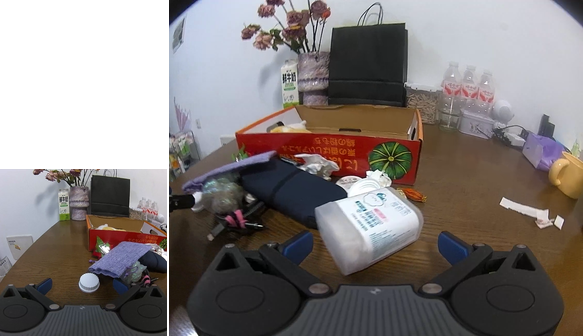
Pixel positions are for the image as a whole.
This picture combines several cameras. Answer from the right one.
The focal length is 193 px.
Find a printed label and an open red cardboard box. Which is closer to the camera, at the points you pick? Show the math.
Printed label: at (371, 227), depth ~ 15.2 cm
Open red cardboard box: at (335, 153), depth ~ 26.9 cm
Comparison: 15.2 < 26.9
Closer to the camera: printed label
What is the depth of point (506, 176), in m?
0.329
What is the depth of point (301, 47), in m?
0.523
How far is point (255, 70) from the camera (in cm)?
71.2
